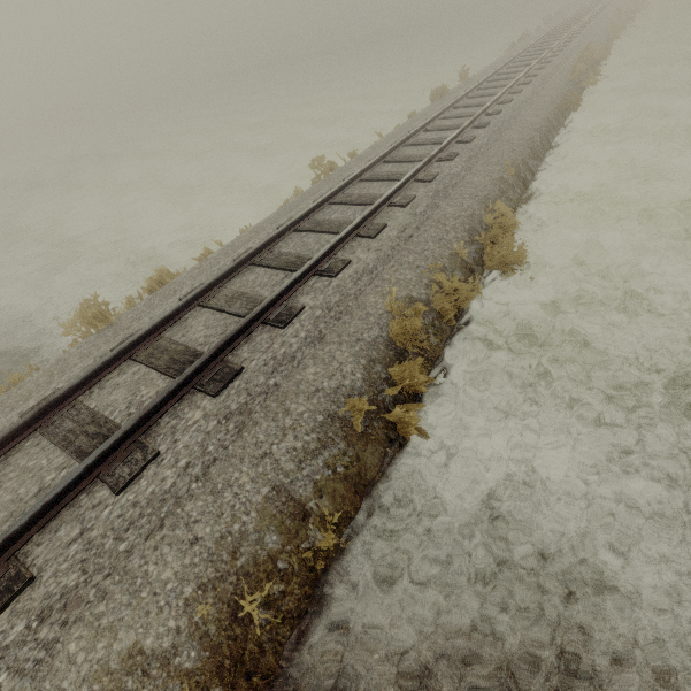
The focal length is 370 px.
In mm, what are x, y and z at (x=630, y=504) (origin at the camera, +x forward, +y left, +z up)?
(3647, -2855, -1587)

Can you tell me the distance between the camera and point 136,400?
4894mm

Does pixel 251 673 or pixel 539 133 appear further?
pixel 539 133

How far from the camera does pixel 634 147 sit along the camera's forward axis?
1104 cm

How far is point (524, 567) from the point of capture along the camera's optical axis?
3.40 meters

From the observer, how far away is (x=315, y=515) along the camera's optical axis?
12.2 feet

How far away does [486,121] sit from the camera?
11.3 metres

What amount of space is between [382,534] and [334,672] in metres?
1.18

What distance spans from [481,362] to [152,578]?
4716 mm

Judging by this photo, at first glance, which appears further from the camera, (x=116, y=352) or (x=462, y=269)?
(x=462, y=269)

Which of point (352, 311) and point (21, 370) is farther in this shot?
point (21, 370)

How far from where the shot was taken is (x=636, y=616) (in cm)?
299

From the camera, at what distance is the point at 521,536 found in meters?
3.60

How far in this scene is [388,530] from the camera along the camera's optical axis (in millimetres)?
3858

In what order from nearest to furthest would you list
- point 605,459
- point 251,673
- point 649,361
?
1. point 251,673
2. point 605,459
3. point 649,361

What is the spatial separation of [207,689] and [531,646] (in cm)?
260

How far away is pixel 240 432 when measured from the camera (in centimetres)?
433

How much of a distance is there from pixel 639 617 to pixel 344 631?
2.46 meters

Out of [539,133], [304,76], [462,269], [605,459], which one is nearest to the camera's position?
[605,459]

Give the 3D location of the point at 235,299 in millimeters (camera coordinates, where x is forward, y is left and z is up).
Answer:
(6253, 1865, 781)

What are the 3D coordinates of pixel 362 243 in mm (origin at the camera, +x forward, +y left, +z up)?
(6999, -332, 1949)
